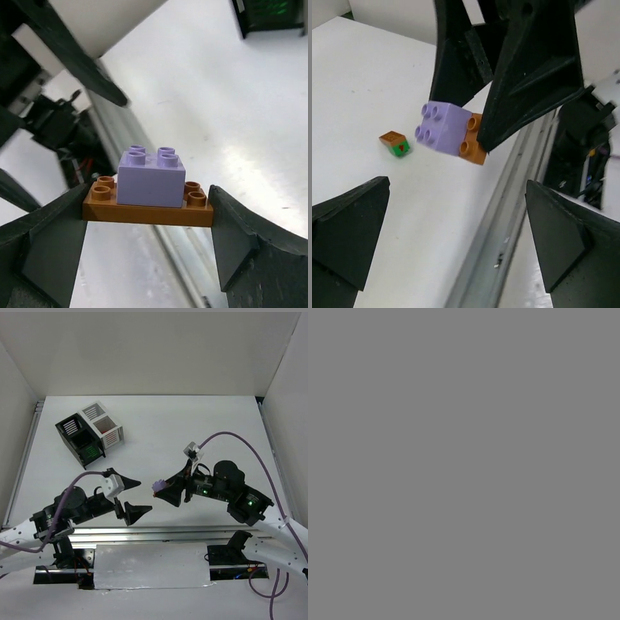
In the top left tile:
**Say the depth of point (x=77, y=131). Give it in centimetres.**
51.1 centimetres

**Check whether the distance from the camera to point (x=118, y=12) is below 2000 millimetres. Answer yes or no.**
yes

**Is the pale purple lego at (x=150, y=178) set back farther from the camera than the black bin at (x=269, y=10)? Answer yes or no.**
no

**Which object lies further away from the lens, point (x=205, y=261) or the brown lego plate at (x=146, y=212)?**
point (x=205, y=261)

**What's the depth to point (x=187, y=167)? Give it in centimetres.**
45.4 centimetres

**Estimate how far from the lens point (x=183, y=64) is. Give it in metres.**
0.555 metres

